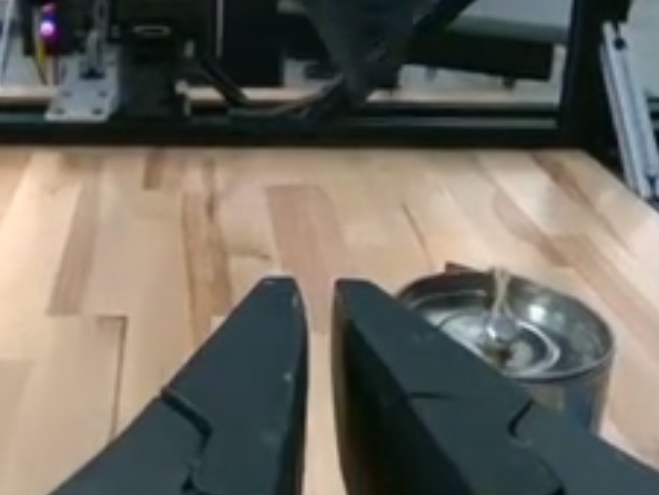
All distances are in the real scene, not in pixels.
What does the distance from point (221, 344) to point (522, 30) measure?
2.520 feet

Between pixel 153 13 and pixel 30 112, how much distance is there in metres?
0.120

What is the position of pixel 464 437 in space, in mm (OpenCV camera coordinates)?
(9, 14, 72)

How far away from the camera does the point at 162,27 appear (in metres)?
0.705

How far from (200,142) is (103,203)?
0.130m

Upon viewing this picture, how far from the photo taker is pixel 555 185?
67.1 cm

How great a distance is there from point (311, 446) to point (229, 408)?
0.991 feet

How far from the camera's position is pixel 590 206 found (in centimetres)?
64.2

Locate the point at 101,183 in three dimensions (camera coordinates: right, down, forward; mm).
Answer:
(-153, -43, 621)

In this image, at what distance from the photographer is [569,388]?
0.969 ft

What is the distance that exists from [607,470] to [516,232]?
21.14 inches

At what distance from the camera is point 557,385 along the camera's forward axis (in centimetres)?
29.4

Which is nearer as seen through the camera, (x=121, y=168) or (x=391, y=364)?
(x=391, y=364)

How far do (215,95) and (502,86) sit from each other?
26.4 cm

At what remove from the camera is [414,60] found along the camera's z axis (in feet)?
2.746

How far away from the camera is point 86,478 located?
6.4 cm

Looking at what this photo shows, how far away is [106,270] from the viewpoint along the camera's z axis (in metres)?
0.510

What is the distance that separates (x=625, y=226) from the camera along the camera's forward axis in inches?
24.24

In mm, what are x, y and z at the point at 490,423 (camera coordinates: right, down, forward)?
(12, 13, 74)
